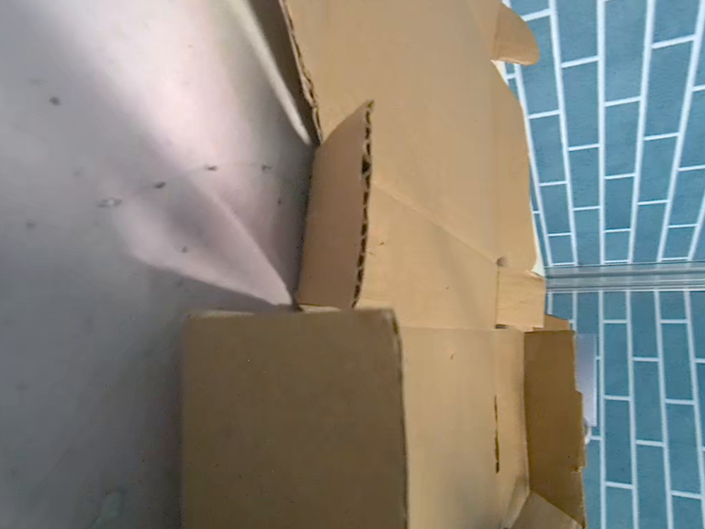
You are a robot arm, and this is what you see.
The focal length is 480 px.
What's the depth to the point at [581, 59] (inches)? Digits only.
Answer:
21
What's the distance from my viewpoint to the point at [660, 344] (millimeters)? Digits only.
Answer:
769
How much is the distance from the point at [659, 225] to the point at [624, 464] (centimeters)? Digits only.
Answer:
34
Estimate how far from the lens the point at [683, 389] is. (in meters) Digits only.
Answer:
0.73
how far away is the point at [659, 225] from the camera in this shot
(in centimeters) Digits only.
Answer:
73
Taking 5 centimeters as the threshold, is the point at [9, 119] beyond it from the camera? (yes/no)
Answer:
yes
